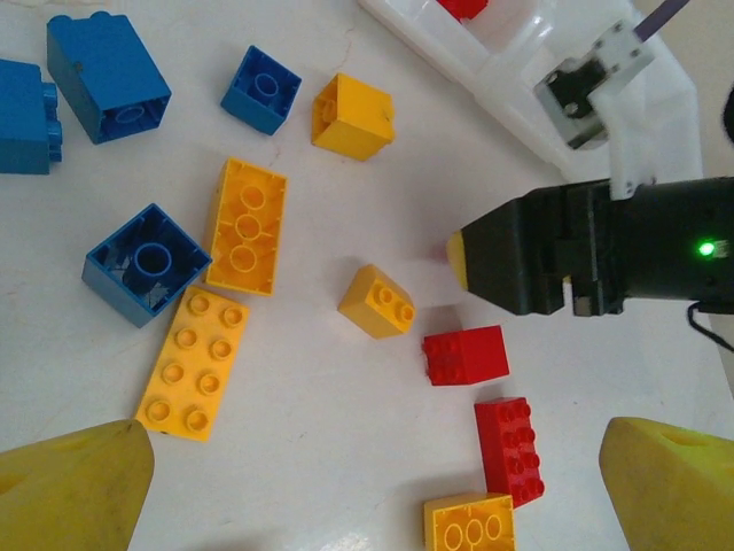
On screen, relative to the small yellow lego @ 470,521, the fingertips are higher.
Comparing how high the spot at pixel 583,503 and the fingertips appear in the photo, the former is lower.
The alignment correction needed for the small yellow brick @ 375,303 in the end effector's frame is 0.2 centimetres right and 4.5 centimetres down.
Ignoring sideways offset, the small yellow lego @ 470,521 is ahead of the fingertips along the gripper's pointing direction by 9.7 centimetres.
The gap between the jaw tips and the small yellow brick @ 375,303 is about 14.7 centimetres.
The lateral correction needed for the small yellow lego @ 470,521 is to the right.
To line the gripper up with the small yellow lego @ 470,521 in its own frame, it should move 5.5 centimetres right and 16.1 centimetres down.
